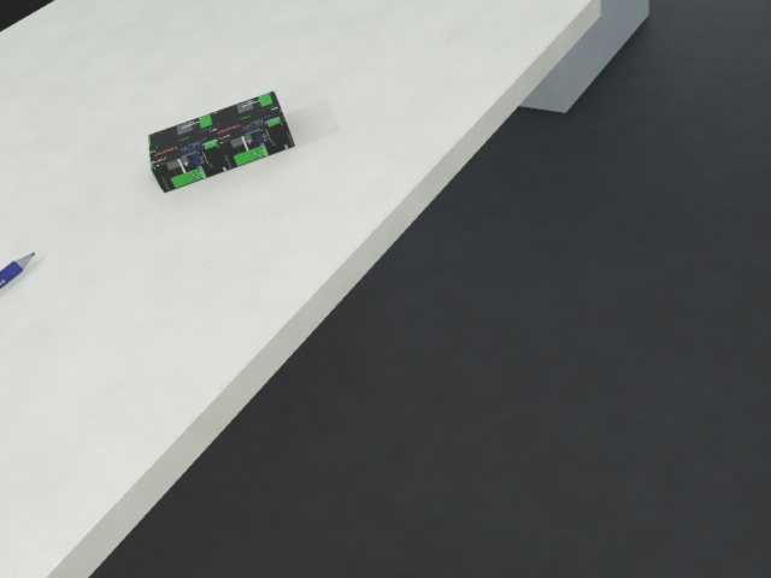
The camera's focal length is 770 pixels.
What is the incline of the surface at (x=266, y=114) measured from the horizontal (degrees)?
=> 0°
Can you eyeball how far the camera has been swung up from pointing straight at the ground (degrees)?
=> 49°
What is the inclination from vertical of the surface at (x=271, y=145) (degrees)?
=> 0°
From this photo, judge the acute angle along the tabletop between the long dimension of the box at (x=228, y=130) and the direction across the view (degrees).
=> 16°
